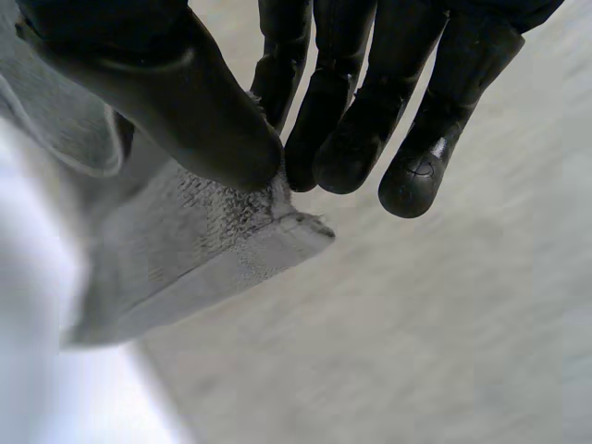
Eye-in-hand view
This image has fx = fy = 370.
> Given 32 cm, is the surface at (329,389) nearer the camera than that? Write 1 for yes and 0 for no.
0
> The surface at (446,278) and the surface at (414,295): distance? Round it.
5 cm
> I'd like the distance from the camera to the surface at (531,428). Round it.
48 cm
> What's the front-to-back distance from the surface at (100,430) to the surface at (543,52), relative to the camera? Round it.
11 cm
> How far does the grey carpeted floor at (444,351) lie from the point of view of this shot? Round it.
52 cm
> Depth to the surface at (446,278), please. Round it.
54 cm
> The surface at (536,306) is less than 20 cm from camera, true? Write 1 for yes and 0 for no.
0
